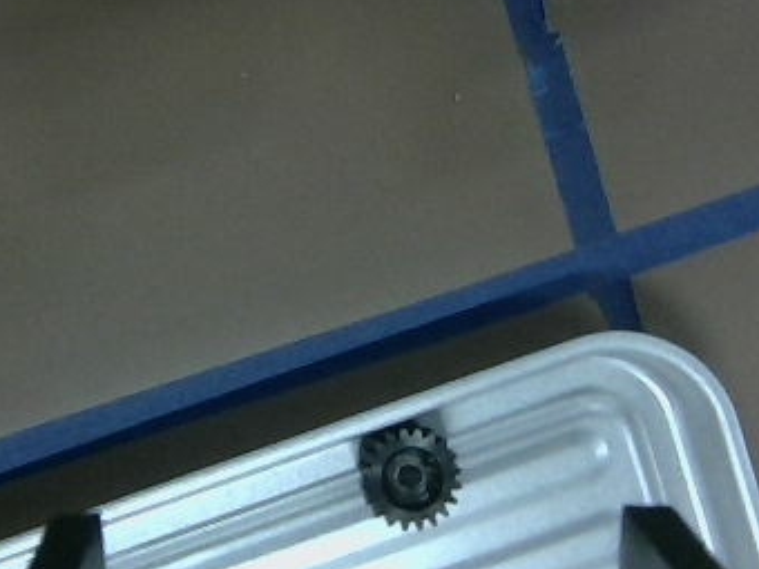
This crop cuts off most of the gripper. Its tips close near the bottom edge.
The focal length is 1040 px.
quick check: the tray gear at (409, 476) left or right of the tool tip right
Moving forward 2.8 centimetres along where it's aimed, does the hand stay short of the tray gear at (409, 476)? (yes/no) yes
